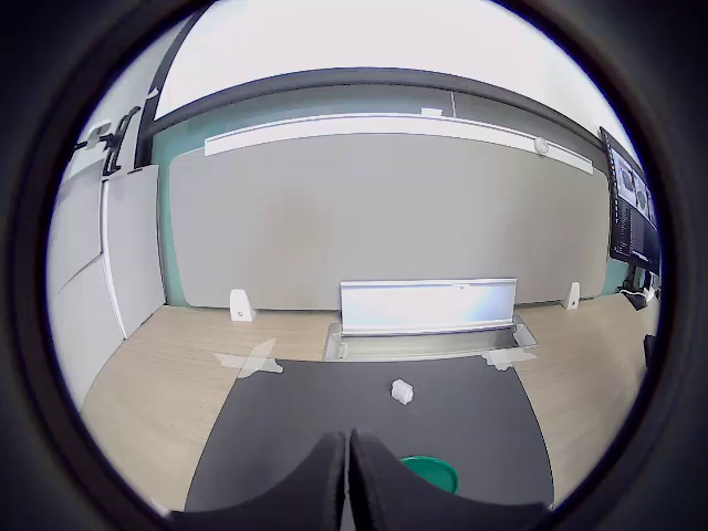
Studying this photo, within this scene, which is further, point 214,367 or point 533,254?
point 533,254

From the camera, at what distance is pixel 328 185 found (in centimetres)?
46.6

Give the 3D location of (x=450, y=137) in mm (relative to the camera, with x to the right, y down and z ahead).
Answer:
(146, -213, 422)

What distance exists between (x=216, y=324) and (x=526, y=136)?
66.8 centimetres

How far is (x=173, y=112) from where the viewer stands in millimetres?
443

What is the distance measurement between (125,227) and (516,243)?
0.755 meters

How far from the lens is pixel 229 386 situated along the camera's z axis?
0.369 metres

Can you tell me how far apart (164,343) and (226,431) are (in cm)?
27.5

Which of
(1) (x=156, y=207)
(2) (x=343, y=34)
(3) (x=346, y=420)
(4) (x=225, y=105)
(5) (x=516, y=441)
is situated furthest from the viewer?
(1) (x=156, y=207)

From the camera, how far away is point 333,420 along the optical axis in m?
0.319

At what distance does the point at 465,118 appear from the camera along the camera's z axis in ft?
1.499

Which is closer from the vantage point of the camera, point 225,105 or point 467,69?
point 467,69

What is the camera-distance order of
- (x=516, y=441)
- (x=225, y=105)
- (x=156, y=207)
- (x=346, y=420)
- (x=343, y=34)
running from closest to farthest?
(x=516, y=441) → (x=346, y=420) → (x=343, y=34) → (x=225, y=105) → (x=156, y=207)

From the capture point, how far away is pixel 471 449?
0.250 m

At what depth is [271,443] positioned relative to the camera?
278 mm

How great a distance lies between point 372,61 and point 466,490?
24.71 inches

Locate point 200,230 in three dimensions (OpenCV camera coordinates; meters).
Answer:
(-0.288, -0.081, 0.504)

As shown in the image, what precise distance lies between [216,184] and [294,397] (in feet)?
1.218

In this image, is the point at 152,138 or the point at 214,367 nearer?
the point at 214,367

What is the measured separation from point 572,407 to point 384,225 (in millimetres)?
425

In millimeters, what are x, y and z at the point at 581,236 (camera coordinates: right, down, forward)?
(465, -79, 455)

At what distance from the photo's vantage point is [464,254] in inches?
19.35

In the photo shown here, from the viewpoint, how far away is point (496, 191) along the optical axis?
0.448 m
